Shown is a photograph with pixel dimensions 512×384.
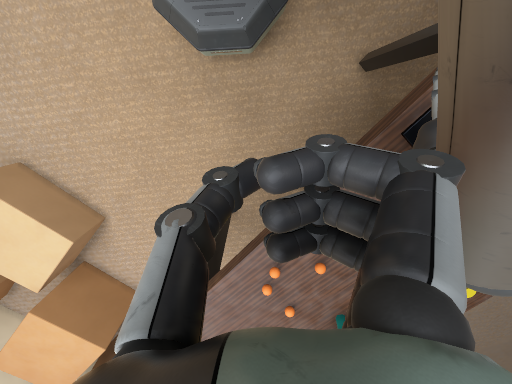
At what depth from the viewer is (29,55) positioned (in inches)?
42.99

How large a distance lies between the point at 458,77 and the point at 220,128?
1.218 meters

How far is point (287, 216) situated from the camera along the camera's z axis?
0.095m

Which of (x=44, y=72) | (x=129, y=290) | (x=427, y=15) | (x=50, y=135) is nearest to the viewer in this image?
(x=427, y=15)

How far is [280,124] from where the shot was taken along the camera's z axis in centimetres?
121.5

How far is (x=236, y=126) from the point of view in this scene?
1219 mm

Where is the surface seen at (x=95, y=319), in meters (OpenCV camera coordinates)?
(-0.978, 0.777, 1.356)

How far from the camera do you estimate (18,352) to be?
1289mm

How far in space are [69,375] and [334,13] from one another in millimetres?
2495

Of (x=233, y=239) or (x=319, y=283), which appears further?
(x=233, y=239)

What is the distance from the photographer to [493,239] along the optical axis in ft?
0.393

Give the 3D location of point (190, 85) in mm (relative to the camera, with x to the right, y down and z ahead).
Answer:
(-336, -547, 1142)

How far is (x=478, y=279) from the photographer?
16.2 centimetres

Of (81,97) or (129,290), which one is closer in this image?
(81,97)

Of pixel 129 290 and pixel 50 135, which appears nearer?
pixel 50 135

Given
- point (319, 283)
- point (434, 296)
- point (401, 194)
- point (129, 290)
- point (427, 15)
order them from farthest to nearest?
point (129, 290)
point (427, 15)
point (319, 283)
point (401, 194)
point (434, 296)

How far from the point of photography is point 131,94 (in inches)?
45.60

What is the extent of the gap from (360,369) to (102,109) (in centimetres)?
149.8

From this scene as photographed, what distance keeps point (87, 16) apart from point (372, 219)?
150.4cm

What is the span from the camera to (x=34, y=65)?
1.108m

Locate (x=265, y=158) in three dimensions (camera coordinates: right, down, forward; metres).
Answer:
(0.004, -0.013, 0.085)

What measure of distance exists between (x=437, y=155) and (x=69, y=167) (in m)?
1.694

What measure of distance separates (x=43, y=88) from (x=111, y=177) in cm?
53.6
